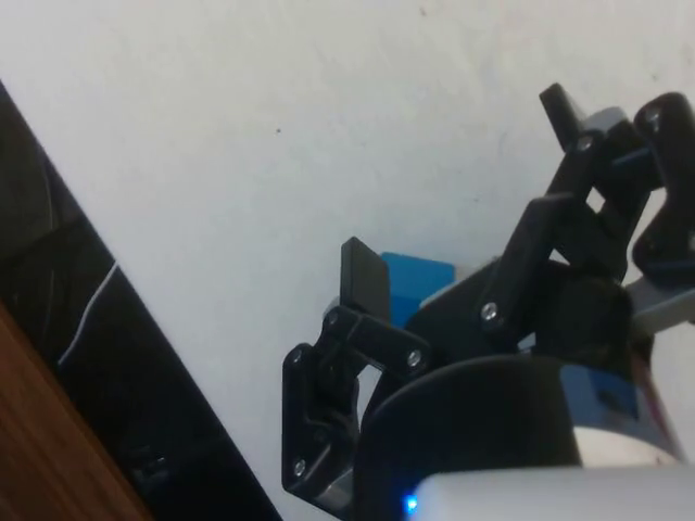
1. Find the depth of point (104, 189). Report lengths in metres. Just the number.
0.479
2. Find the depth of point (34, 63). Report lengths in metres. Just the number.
0.450
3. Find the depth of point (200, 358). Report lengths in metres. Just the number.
0.526
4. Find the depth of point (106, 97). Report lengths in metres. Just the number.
0.443
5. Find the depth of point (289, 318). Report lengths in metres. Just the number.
0.479
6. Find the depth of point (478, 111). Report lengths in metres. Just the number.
0.369
